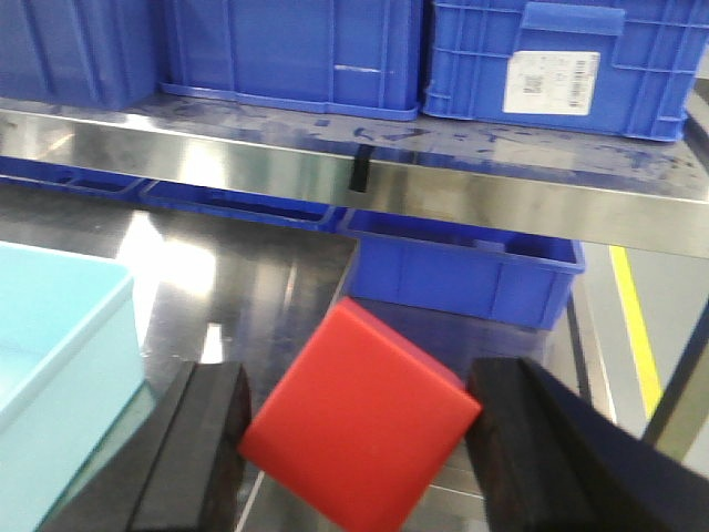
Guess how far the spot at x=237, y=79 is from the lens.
about 0.720 metres
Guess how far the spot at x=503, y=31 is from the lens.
about 0.634 metres
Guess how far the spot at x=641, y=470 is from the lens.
about 0.073 metres
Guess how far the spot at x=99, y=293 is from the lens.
about 0.398 metres
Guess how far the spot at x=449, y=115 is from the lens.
about 0.693 metres
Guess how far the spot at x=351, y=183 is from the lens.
about 0.558 metres
